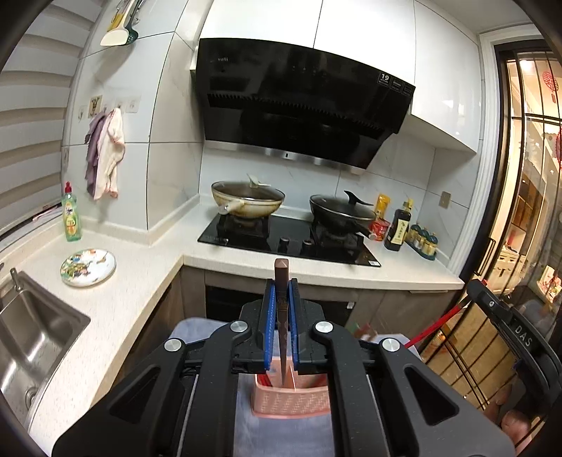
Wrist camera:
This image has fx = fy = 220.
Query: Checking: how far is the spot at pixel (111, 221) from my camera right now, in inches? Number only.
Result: 24.9
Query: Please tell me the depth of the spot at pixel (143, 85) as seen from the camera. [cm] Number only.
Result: 47.3
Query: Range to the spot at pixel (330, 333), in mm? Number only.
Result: 71
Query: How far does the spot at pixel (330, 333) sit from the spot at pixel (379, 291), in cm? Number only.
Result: 83.3
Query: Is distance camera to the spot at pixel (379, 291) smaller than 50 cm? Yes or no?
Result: no
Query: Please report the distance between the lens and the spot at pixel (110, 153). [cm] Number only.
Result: 51.1
